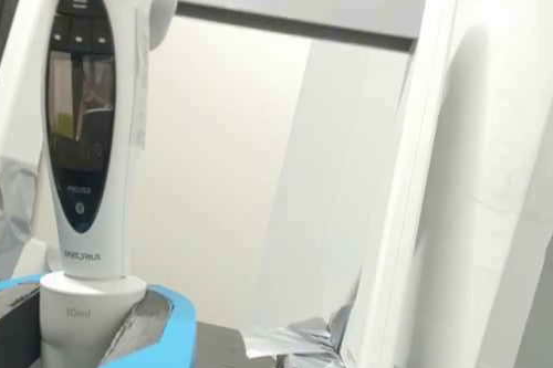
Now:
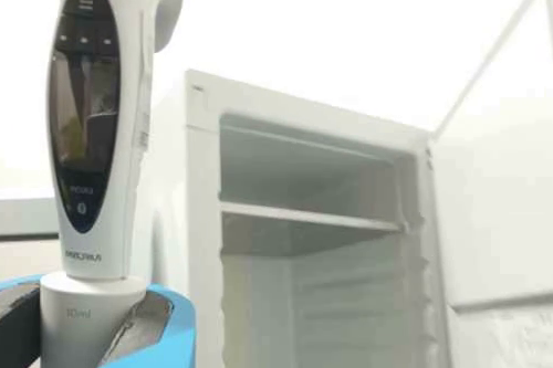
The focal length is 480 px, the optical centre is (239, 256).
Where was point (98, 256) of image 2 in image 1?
moved
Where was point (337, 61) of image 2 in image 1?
out of view
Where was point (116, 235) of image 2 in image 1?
moved
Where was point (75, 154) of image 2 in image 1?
moved
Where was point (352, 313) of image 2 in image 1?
out of view
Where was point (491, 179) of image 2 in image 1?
out of view
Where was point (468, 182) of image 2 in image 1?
out of view
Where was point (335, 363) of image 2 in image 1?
out of view
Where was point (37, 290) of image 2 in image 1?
on the gripper
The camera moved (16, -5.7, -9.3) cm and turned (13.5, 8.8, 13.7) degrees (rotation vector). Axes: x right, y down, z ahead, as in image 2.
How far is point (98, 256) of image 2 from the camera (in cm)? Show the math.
In image 1: it moved, so can't triangulate
Depth ≈ 11.9 cm
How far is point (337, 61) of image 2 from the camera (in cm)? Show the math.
In image 1: out of view, so can't triangulate
Depth ≈ 80.5 cm
